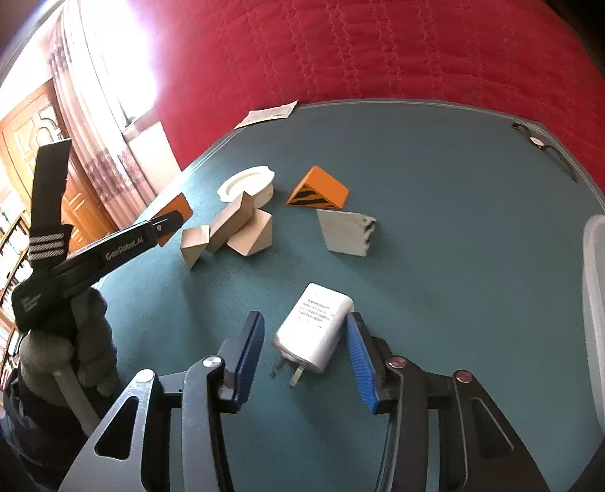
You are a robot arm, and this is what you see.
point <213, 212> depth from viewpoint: 0.260 m
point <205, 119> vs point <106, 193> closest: point <205, 119>
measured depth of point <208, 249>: 0.205 m
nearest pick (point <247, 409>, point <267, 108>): point <247, 409>
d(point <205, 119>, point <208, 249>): 0.648 m
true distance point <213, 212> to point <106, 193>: 2.022 m
